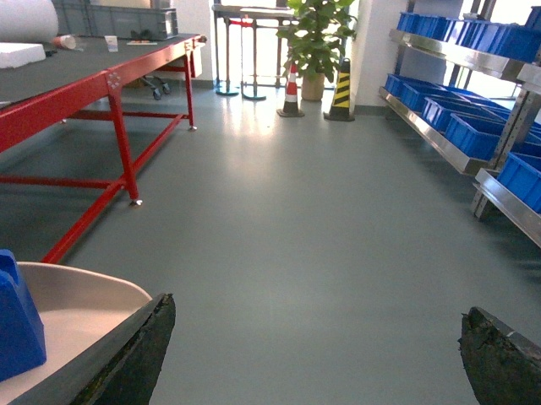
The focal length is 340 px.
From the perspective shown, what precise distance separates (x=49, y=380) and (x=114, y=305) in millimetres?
237

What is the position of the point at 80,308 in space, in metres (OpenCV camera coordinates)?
(-0.162, 0.083, 0.278)

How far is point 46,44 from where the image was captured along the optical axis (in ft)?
7.134

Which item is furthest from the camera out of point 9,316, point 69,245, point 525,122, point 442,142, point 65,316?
point 442,142

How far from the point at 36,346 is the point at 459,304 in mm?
1671

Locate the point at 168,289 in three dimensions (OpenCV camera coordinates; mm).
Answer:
(-483, 361, 1507)

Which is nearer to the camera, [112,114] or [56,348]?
[56,348]

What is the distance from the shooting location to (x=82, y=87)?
1418 mm

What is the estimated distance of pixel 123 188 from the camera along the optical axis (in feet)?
7.375

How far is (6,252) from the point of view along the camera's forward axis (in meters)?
0.230

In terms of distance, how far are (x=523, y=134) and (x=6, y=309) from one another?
228.5 cm

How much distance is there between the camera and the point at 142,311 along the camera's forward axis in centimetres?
8.7

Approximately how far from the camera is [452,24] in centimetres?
233.0

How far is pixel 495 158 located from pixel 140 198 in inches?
85.46

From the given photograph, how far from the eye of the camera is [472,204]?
86.79 inches

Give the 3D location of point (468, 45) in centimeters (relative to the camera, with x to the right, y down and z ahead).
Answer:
(120.5, -103.4, 212.0)

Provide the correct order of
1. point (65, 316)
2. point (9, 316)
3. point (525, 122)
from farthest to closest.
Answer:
point (525, 122), point (65, 316), point (9, 316)

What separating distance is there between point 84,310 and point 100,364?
247mm

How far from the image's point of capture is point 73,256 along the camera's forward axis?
1657 mm

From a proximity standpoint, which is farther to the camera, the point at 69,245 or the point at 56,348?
the point at 69,245

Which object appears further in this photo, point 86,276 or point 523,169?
point 523,169

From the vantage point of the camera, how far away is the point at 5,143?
1.046m

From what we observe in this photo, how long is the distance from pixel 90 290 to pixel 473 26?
2.566 metres
